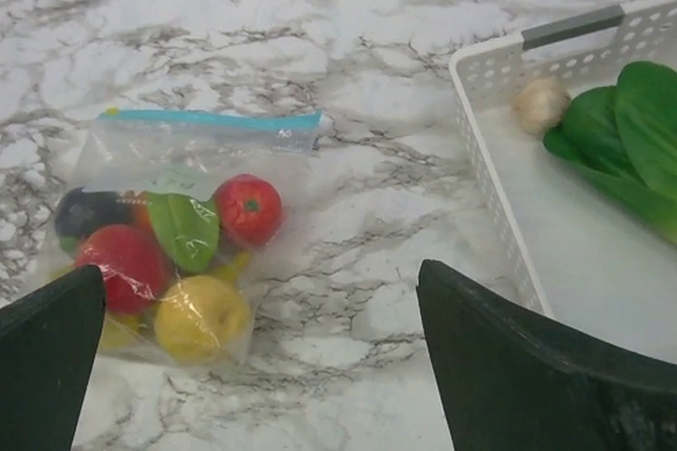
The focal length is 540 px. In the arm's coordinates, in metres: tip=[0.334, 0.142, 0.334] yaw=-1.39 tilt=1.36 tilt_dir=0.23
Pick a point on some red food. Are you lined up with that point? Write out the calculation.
Red food: pixel (248, 200)
Where the gripper would land if lowered vertically: (362, 407)
Gap right in the image ≈ -0.075 m
Gap up in the image ≈ 0.158 m
Image right, in the arm's axes = (cos(yaw), sin(yaw)) = (cos(-1.39), sin(-1.39)) = (0.180, -0.984)
Image up, in the arm's axes = (-sin(yaw), cos(yaw)) = (0.984, 0.180)
Move = gap right × image right + gap up × image up = -0.075 × (0.180, -0.984) + 0.158 × (0.984, 0.180) = (0.142, 0.102) m
Goal = tip + move = (0.334, 0.142) + (0.142, 0.102) = (0.476, 0.244) m
Length of the move = √(0.142² + 0.102²) = 0.175 m
Lined up (within 0.02 m)? 0.175 ≥ 0.02, so no
